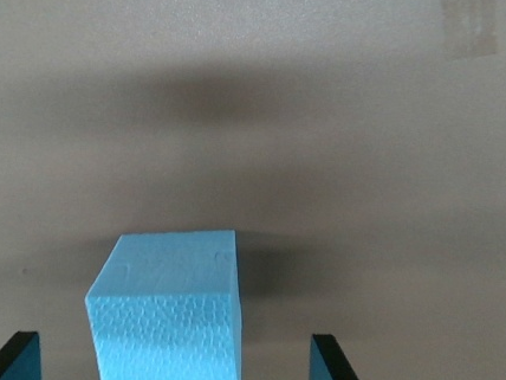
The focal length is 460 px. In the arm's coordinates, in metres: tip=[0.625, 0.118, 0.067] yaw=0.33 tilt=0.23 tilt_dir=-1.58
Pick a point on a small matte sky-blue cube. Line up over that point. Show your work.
Small matte sky-blue cube: pixel (163, 311)
Spot straight below the gripper: (183, 312)
Error right in the image: about -0.008 m
Error up in the image: about 0.001 m
Image right, in the arm's axes = (cos(yaw), sin(yaw)) = (cos(0.33), sin(0.33)) = (0.946, 0.324)
Image up, in the arm's axes = (-sin(yaw), cos(yaw)) = (-0.324, 0.946)
Move = error right * image right + error up * image up = -0.008 * (0.946, 0.324) + 0.001 * (-0.324, 0.946) = (-0.008, -0.002) m
Goal = tip + move = (0.625, 0.118) + (-0.008, -0.002) = (0.617, 0.116) m
Distance to move = sqrt((-0.008)^2 + (-0.002)^2) = 0.008 m
Lined up before moving (within 0.02 m)? 0.008 < 0.02, so yes
